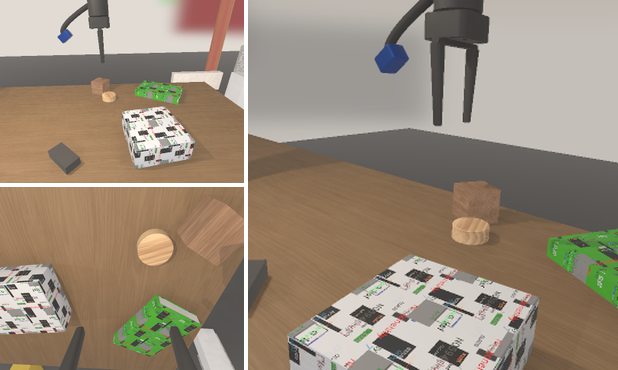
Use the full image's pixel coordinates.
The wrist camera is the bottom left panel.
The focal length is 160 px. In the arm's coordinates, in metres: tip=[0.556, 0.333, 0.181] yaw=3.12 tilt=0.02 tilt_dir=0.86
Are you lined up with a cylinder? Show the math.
Cylinder: pixel (154, 247)
Where the gripper would land: (127, 237)
Error right in the image ≈ 0.041 m
Error up in the image ≈ -0.006 m
Image right, in the arm's axes = (cos(yaw), sin(yaw)) = (cos(3.12), sin(3.12)) = (-1.000, 0.022)
Image up, in the arm's axes = (-sin(yaw), cos(yaw)) = (-0.022, -1.000)
Move = error right × image right + error up × image up = 0.041 × (-1.000, 0.022) + (-0.006) × (-0.022, -1.000) = (-0.041, 0.007) m
Goal = tip + move = (0.556, 0.333) + (-0.041, 0.007) = (0.515, 0.340) m
Length of the move = √((-0.041)² + 0.007²) = 0.042 m
Lined up (within 0.02 m)? 0.042 ≥ 0.02, so no
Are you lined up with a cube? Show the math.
Cube: pixel (212, 230)
Where the gripper would land: (127, 237)
Error right in the image ≈ 0.097 m
Error up in the image ≈ 0.031 m
Image right, in the arm's axes = (cos(yaw), sin(yaw)) = (cos(3.12), sin(3.12)) = (-1.000, 0.022)
Image up, in the arm's axes = (-sin(yaw), cos(yaw)) = (-0.022, -1.000)
Move = error right × image right + error up × image up = 0.097 × (-1.000, 0.022) + 0.031 × (-0.022, -1.000) = (-0.098, -0.029) m
Goal = tip + move = (0.556, 0.333) + (-0.098, -0.029) = (0.458, 0.304) m
Length of the move = √((-0.098)² + (-0.029)²) = 0.102 m
Lined up (within 0.02 m)? 0.102 ≥ 0.02, so no
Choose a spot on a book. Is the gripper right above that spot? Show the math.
Book: pixel (155, 326)
Where the gripper would land: (127, 237)
Error right in the image ≈ 0.061 m
Error up in the image ≈ -0.194 m
Image right, in the arm's axes = (cos(yaw), sin(yaw)) = (cos(3.12), sin(3.12)) = (-1.000, 0.022)
Image up, in the arm's axes = (-sin(yaw), cos(yaw)) = (-0.022, -1.000)
Move = error right × image right + error up × image up = 0.061 × (-1.000, 0.022) + (-0.194) × (-0.022, -1.000) = (-0.057, 0.195) m
Goal = tip + move = (0.556, 0.333) + (-0.057, 0.195) = (0.499, 0.528) m
Length of the move = √((-0.057)² + 0.195²) = 0.203 m
Lined up (within 0.02 m)? 0.203 ≥ 0.02, so no
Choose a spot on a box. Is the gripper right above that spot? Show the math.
Box: pixel (32, 300)
Where the gripper would land: (127, 237)
Error right in the image ≈ -0.158 m
Error up in the image ≈ -0.085 m
Image right, in the arm's axes = (cos(yaw), sin(yaw)) = (cos(3.12), sin(3.12)) = (-1.000, 0.022)
Image up, in the arm's axes = (-sin(yaw), cos(yaw)) = (-0.022, -1.000)
Move = error right × image right + error up × image up = -0.158 × (-1.000, 0.022) + (-0.085) × (-0.022, -1.000) = (0.160, 0.082) m
Goal = tip + move = (0.556, 0.333) + (0.160, 0.082) = (0.716, 0.415) m
Length of the move = √(0.160² + 0.082²) = 0.180 m
Lined up (within 0.02 m)? 0.180 ≥ 0.02, so no
